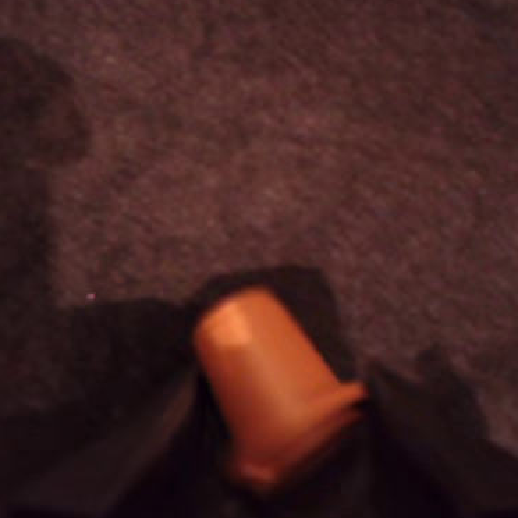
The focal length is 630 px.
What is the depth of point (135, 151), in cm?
14.4
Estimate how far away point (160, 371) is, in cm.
12.8
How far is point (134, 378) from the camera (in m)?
0.13
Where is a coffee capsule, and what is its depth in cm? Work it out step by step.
Position in the image: (263, 385)
Opposite edges: (195, 328), (323, 458)
Apparent size = sqrt((323 - 195)^2 + (458 - 328)^2) = 182 px
Real size: about 3.5 cm
Depth = focal length * real size / apparent size = 630 * 3.5 / 182 = 12.1 cm
